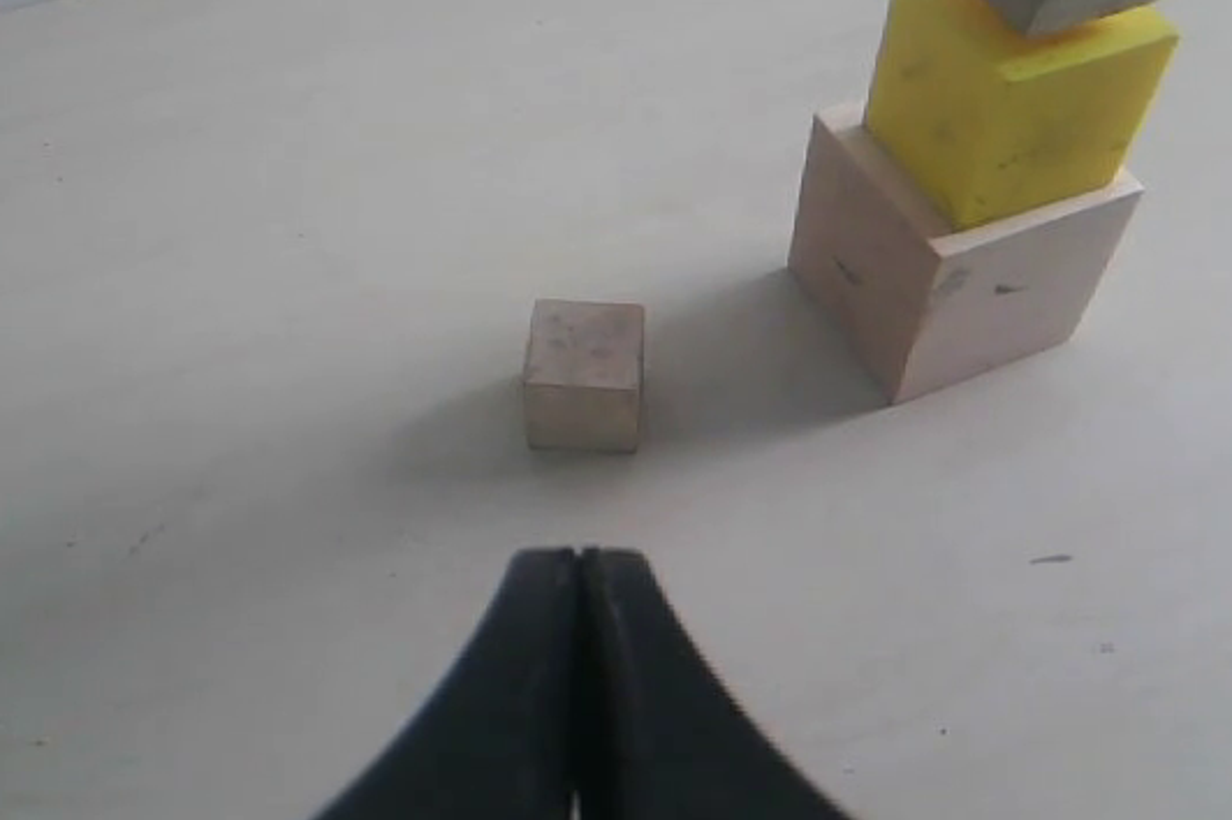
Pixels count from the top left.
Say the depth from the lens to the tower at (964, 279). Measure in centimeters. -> 37.7 centimeters
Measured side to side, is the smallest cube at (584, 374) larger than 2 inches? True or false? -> false
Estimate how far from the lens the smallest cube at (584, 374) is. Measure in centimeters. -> 38.7 centimeters
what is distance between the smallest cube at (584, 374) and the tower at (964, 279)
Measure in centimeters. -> 13.0 centimeters
